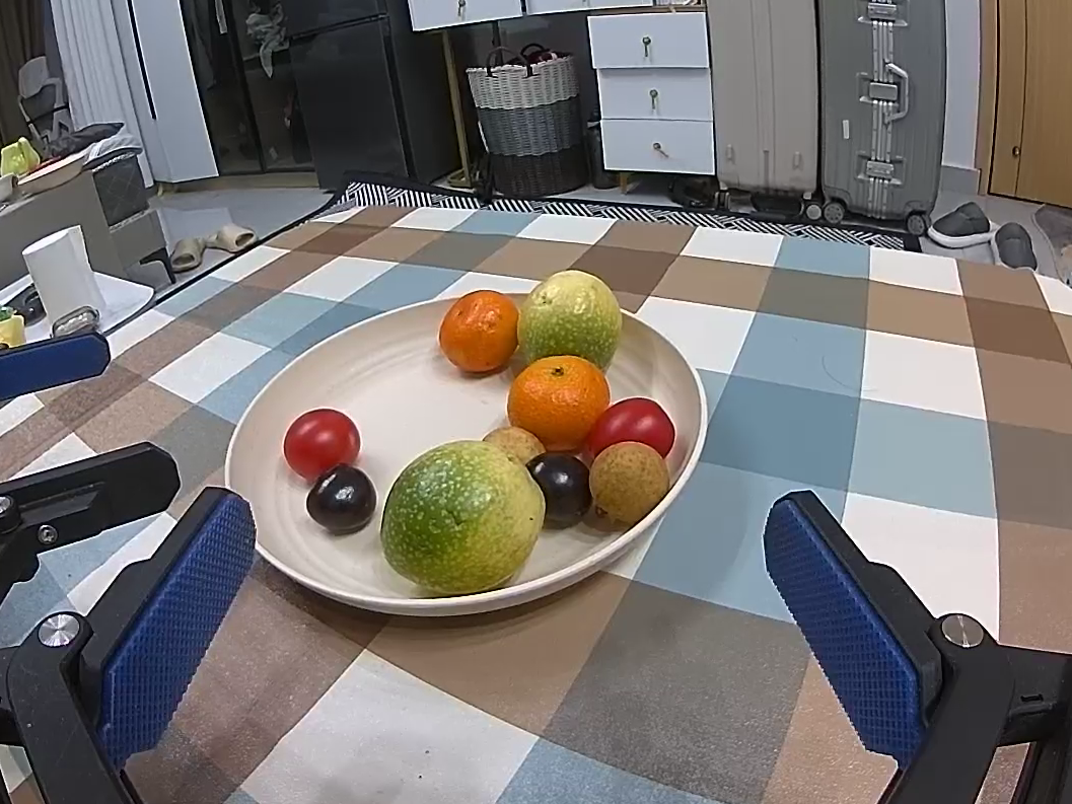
Question: quick one: in the image, would the plate at pixel (x=387, y=373) go down or up to get to the large green fruit at pixel (x=460, y=519)?
A. down
B. up
Answer: A

Question: When the large green fruit at pixel (x=460, y=519) is moved over to the plate at pixel (x=387, y=373), does it end up farther from the camera or closer to it?
A. farther
B. closer
Answer: A

Question: Is the width of the large green fruit at pixel (x=460, y=519) greater than 3.5 centimetres?
A. Yes
B. No
Answer: A

